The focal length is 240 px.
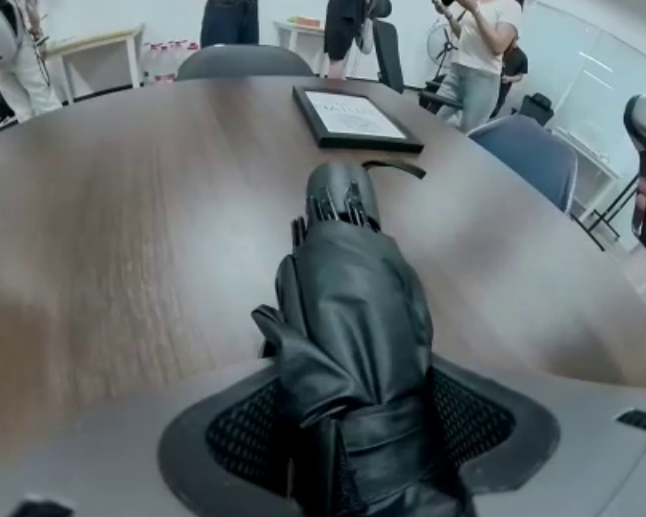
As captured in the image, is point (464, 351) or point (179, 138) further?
point (179, 138)

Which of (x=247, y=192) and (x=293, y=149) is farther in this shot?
(x=293, y=149)

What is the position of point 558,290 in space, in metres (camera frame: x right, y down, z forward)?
(0.239, 0.038, 0.181)

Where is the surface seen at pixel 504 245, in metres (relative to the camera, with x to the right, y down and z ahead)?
(0.186, -0.011, 0.208)

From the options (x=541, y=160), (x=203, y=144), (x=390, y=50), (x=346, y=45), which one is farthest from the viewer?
(x=346, y=45)

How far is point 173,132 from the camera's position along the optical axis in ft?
0.796

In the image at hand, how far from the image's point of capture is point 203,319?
130 mm

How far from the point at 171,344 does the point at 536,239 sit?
35.8cm

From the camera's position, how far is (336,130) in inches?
10.76

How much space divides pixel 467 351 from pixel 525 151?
84.1 centimetres

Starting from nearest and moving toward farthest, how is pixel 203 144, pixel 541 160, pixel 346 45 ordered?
pixel 203 144
pixel 541 160
pixel 346 45

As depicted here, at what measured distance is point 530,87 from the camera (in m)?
2.378

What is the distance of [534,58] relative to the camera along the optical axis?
2.095m

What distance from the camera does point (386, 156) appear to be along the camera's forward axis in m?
0.281

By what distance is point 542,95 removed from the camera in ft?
7.390

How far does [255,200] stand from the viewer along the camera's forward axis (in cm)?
19.1

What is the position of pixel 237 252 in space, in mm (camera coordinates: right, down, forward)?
(-57, -4, 160)

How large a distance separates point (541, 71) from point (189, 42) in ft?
15.275

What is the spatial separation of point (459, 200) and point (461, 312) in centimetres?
14.8

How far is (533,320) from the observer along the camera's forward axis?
0.157m

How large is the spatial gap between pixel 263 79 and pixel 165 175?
1.101ft

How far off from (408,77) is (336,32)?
2.258 meters

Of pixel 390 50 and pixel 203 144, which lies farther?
pixel 390 50
